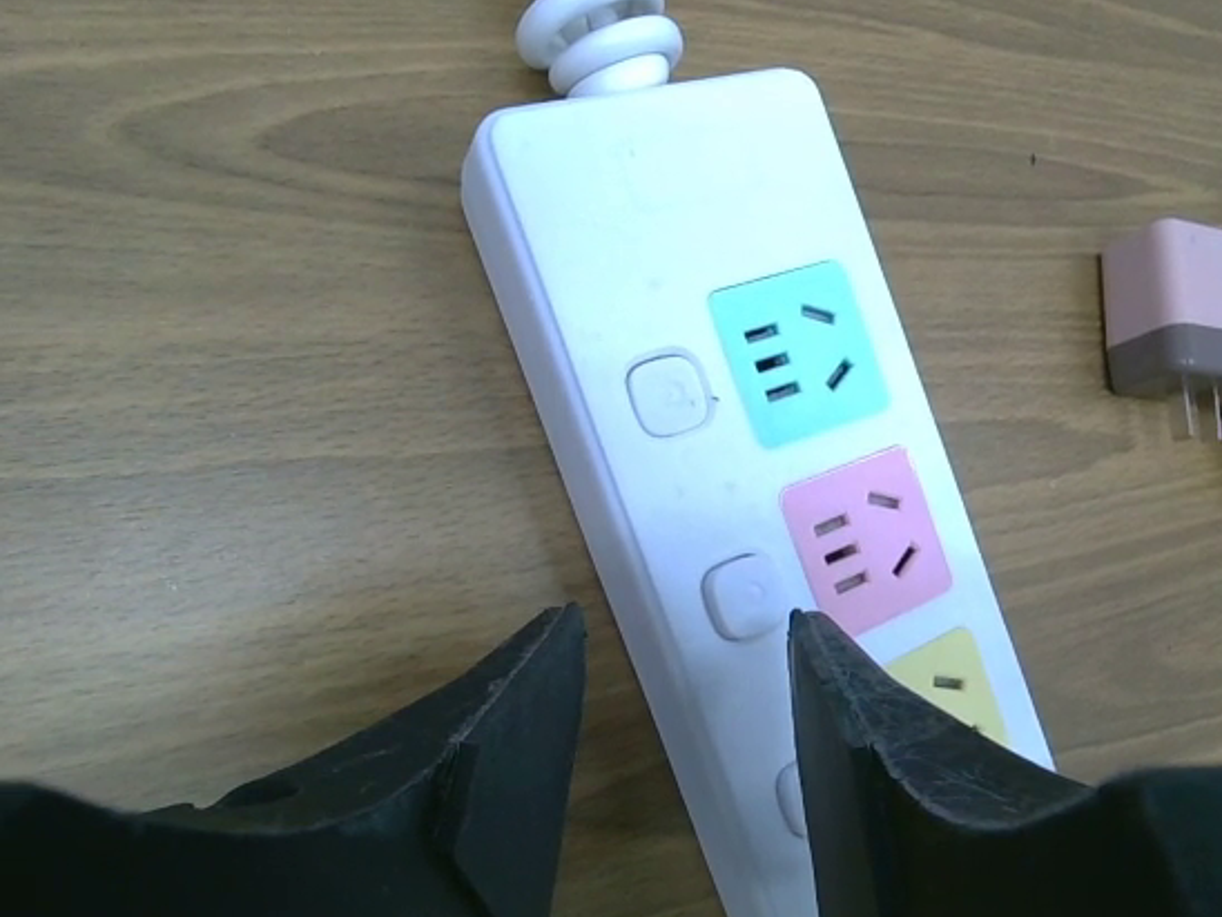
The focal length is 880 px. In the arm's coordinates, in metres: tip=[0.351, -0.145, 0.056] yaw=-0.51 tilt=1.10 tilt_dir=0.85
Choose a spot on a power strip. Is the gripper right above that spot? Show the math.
Power strip: at (681, 259)
Going straight down, the gripper lands at: (655, 630)
Error right in the picture ≈ 0.003 m
Error up in the picture ≈ 0.073 m
Picture right, in the arm's axes = (cos(yaw), sin(yaw)) = (cos(-0.51), sin(-0.51)) = (0.873, -0.488)
Picture up, in the arm's axes = (-sin(yaw), cos(yaw)) = (0.488, 0.873)
Move = error right × picture right + error up × picture up = 0.003 × (0.873, -0.488) + 0.073 × (0.488, 0.873) = (0.038, 0.062) m
Target = tip + move = (0.351, -0.145) + (0.038, 0.062) = (0.389, -0.083) m
Length of the move = √(0.038² + 0.062²) = 0.073 m
Lined up (within 0.02 m)? 0.073 ≥ 0.02, so no
